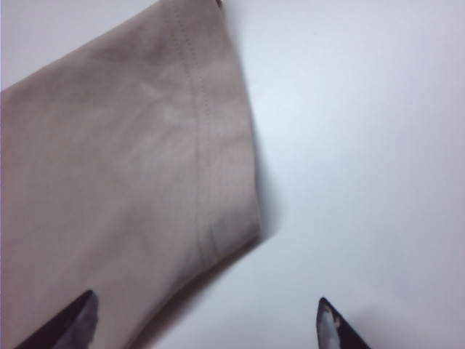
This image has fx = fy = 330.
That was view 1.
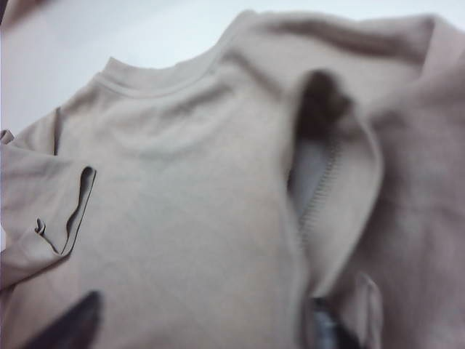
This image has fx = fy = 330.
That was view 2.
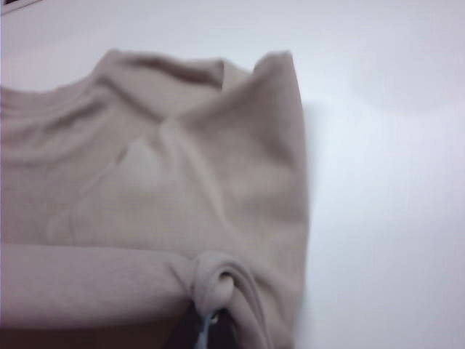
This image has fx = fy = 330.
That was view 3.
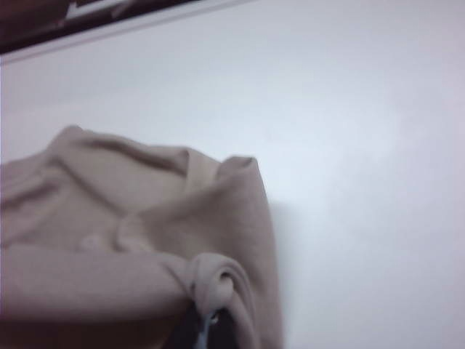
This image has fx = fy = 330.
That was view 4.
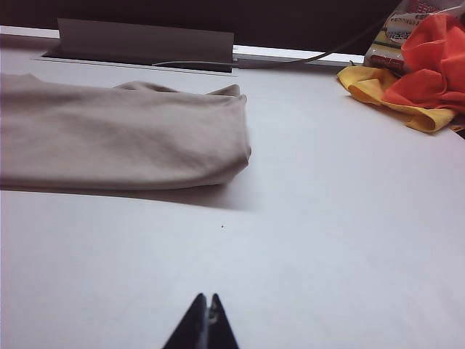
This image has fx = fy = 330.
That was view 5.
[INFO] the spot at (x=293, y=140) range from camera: 455 mm
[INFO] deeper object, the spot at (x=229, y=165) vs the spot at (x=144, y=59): The spot at (x=144, y=59)
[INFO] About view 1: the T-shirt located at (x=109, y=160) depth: 179 mm
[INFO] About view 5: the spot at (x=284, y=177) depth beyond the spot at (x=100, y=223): 83 mm
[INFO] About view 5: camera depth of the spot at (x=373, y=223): 327 mm
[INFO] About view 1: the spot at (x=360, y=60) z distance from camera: 129 mm
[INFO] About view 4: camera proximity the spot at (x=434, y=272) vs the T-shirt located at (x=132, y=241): The spot at (x=434, y=272)
